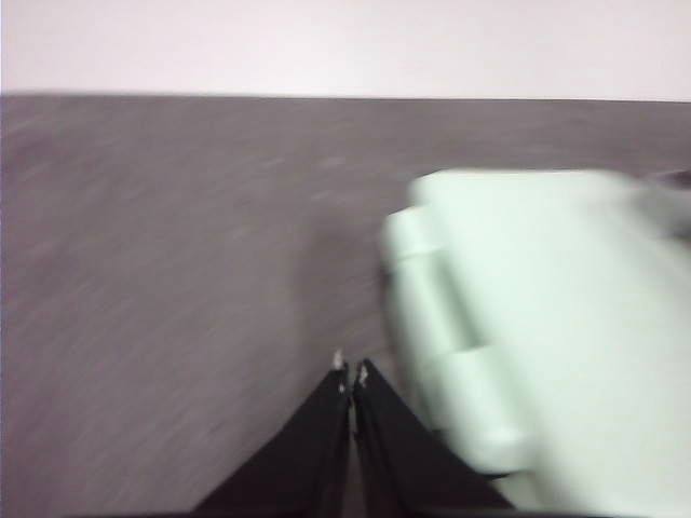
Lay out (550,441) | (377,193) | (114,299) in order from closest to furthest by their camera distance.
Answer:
(550,441) → (114,299) → (377,193)

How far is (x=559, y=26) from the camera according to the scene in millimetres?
690

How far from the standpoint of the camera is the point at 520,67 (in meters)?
0.716

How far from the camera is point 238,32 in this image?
630 millimetres

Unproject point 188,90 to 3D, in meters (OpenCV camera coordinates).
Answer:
(-0.222, -0.229, 0.664)

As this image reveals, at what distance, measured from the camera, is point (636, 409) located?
202 mm

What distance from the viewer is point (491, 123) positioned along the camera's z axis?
66.3cm

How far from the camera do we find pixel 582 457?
185mm

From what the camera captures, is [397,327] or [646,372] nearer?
[646,372]

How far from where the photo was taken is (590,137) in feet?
2.105

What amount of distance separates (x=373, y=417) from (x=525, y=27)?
0.726m

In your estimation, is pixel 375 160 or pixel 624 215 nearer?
pixel 624 215

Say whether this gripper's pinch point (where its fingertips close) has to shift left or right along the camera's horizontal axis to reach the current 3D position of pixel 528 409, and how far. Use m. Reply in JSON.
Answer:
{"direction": "right", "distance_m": 0.072}

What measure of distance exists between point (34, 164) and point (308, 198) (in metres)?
0.286

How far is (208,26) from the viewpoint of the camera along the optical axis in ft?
2.034

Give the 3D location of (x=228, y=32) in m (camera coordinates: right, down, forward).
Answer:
(-0.159, -0.289, 0.628)

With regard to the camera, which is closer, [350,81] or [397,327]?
[397,327]

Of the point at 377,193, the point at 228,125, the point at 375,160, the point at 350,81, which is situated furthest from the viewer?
the point at 350,81

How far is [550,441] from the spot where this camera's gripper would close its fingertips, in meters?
0.110

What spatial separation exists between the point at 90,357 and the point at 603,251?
327mm

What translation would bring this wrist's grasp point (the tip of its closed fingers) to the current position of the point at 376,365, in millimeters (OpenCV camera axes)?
(14, 41, 206)

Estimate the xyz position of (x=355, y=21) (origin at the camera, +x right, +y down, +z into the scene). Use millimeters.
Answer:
(3, -312, 642)

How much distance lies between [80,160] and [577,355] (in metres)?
0.510

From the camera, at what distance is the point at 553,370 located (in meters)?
0.218

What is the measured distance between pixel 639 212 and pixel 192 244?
1.101ft

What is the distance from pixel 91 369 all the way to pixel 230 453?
0.112 meters

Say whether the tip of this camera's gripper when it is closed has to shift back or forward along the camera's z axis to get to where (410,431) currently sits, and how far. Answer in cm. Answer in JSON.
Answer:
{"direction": "back", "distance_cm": 3.8}
